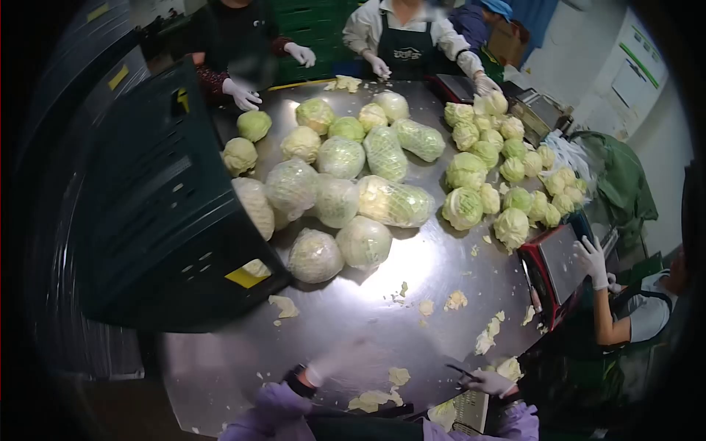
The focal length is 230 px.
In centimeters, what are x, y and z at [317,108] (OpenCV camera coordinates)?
(-11.9, -33.8, 63.6)

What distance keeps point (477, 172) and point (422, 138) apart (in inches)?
8.03

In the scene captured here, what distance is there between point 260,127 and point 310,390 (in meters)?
0.749

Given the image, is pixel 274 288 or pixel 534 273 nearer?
pixel 274 288

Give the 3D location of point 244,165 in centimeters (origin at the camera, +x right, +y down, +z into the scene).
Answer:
(-33.4, -15.8, 60.9)

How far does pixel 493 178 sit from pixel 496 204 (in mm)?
213

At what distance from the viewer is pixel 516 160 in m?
0.689

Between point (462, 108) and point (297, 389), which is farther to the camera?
point (462, 108)

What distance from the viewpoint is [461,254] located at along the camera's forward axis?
59.9 centimetres

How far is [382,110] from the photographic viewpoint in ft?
2.296

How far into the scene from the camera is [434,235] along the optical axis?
24.49 inches

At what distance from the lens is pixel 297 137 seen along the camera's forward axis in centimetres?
60.3

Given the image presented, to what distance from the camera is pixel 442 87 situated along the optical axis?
886 millimetres

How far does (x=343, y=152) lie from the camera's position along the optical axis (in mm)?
568

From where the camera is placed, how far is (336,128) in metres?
0.648

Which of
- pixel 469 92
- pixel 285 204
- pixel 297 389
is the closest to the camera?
pixel 297 389

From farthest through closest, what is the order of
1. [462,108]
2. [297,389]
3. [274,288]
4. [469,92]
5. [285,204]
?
[469,92]
[462,108]
[274,288]
[285,204]
[297,389]

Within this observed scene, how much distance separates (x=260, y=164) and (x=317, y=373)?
703 mm

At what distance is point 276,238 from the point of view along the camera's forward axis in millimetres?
575

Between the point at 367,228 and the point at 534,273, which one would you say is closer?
the point at 367,228

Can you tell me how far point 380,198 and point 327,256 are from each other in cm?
19.4

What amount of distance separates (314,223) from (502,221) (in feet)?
1.851

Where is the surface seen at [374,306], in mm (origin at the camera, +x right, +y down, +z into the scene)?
(45, 218, 522)
